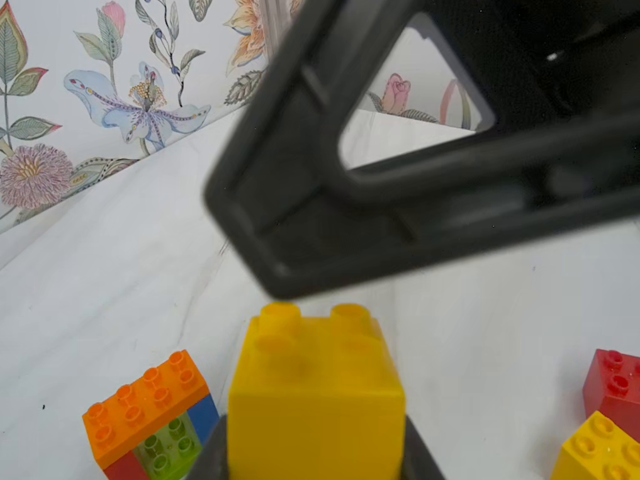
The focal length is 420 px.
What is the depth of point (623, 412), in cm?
23.5
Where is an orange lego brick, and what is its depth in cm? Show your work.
Position in the image: (121, 421)
Opposite edges: (125, 385), (157, 429)
Span in pixels = √((157 - 125)² + (429 - 385)²) = 54 px
True span ≈ 3.0 cm
Depth = focal length × true span / span in pixels = 420 × 3.0 / 54 = 23.3 cm
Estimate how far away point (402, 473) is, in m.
0.077
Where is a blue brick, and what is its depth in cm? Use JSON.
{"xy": [201, 413], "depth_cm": 25.1}
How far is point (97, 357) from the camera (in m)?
0.344
